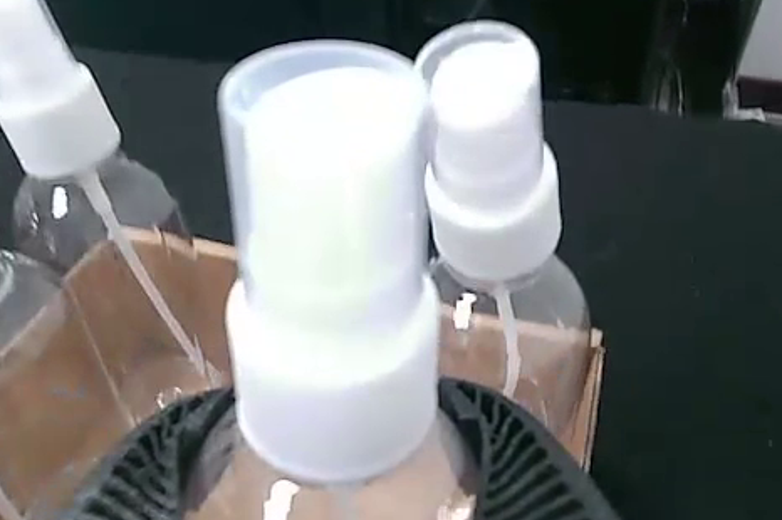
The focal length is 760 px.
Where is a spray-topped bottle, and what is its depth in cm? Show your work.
Pixel: (84, 197)
Edges: (13, 225), (125, 154)
Span in pixels = sqrt((125 - 13)**2 + (225 - 154)**2) = 133 px
Actual span ~ 3.1 cm
Distance from the camera = focal length * actual span / span in pixels = 760 * 3.1 / 133 = 17.7 cm
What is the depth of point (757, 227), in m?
0.293
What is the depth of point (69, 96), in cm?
16.8
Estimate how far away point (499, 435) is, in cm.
10.9
